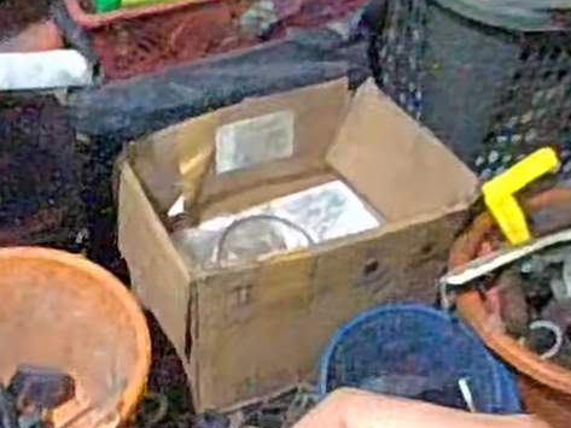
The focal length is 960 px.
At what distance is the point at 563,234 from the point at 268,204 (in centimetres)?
30.4

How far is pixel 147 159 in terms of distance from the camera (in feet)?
3.19

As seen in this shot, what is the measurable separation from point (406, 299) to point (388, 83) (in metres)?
0.26

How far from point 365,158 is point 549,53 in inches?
7.93

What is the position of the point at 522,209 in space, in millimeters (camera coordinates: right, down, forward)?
(222, -3, 963)

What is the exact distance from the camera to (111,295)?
0.87m

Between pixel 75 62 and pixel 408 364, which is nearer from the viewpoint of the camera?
pixel 75 62

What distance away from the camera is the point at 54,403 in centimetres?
96.7

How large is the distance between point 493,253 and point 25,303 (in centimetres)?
46.2

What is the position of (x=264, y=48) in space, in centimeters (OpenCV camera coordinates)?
(-2.4, -17.6, 104.7)

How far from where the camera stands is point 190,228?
3.448 ft

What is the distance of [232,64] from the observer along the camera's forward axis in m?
1.04

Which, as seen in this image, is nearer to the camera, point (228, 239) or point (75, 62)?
point (75, 62)

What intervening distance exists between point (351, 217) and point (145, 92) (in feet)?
0.90

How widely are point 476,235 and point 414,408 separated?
74.0 centimetres

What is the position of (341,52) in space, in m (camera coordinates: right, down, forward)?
(0.056, -0.172, 1.062)

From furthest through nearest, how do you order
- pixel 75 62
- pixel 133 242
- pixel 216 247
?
pixel 216 247
pixel 133 242
pixel 75 62

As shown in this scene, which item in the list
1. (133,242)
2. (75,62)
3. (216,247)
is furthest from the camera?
(216,247)

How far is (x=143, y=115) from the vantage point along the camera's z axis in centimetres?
101.6

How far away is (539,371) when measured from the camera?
0.87 metres

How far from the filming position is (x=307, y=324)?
0.93 meters

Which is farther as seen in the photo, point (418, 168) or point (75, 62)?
point (418, 168)

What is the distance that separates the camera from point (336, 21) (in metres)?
1.05
